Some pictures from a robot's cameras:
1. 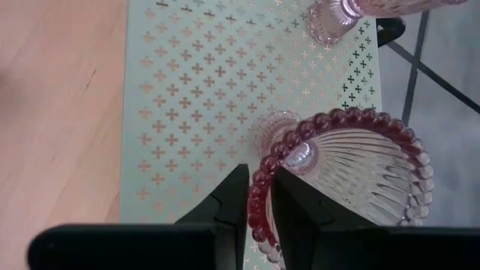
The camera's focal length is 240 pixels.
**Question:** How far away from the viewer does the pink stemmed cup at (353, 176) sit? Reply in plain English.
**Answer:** That's 127 mm.

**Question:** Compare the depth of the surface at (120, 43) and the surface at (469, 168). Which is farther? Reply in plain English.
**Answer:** My answer is the surface at (469, 168).

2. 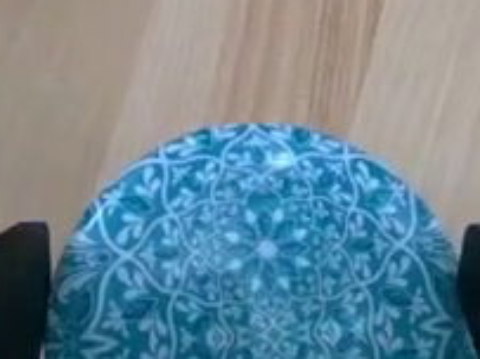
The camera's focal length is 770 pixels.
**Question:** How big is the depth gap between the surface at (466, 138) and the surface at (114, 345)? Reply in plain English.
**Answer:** The surface at (466, 138) sits 50 mm further back.

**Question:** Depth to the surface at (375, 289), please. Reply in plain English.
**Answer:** Looks like 105 mm.

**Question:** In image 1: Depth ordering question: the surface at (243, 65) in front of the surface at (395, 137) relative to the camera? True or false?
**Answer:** false

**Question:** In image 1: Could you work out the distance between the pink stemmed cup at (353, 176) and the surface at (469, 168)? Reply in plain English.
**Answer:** I get 2522 mm.

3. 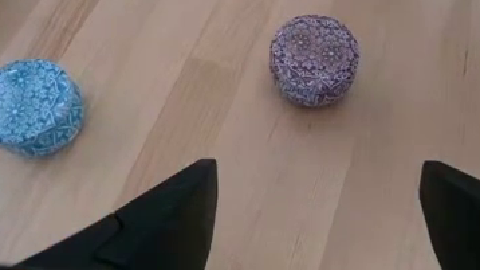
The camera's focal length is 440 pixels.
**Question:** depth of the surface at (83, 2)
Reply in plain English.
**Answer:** Maybe 369 mm.

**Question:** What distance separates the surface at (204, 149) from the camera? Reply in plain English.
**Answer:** 308 mm, roughly.

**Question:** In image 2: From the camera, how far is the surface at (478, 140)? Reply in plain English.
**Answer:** It's 149 mm away.

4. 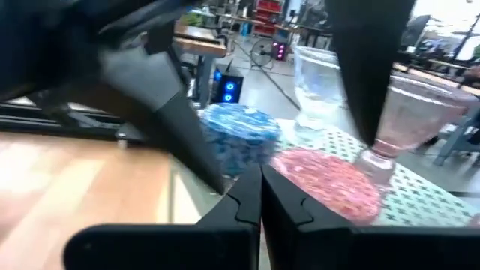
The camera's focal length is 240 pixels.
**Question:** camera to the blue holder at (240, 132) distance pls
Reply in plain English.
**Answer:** 165 mm, roughly.

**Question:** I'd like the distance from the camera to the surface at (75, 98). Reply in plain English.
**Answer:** Roughly 80 mm from the viewpoint.

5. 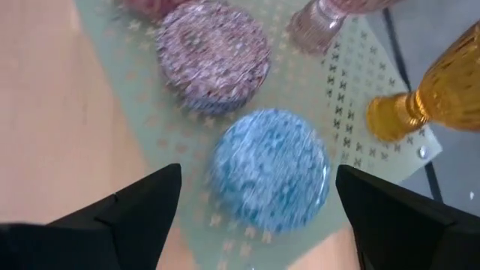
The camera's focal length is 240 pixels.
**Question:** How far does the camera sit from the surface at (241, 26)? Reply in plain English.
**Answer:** Approximately 126 mm.

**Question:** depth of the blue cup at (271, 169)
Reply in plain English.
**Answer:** Estimated at 116 mm.

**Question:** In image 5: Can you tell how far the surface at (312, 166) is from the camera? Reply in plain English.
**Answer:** It's about 121 mm away.

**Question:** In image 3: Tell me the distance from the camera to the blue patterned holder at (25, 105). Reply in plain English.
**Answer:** Roughly 285 mm from the viewpoint.

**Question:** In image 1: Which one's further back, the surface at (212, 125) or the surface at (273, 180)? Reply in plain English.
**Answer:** I think the surface at (212, 125).

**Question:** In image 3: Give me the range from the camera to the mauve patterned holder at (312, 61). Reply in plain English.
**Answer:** The camera is 287 mm from the mauve patterned holder at (312, 61).

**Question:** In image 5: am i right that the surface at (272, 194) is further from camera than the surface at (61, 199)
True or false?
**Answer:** false

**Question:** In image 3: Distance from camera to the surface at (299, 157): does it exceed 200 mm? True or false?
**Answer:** true

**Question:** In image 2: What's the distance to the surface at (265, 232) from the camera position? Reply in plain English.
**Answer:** Looks like 104 mm.

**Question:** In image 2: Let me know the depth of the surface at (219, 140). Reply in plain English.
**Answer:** Around 110 mm.

